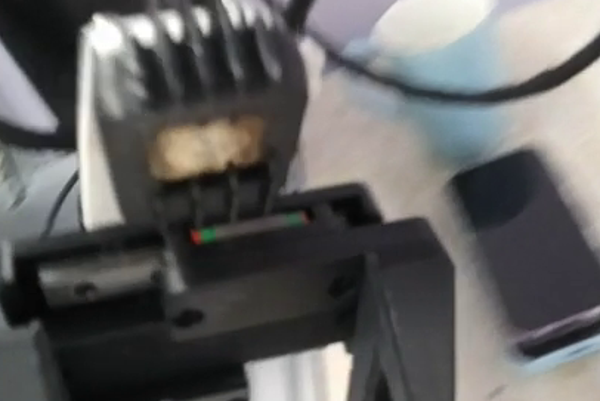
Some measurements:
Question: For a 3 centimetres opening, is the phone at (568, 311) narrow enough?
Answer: No.

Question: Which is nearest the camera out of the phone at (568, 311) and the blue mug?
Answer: The phone.

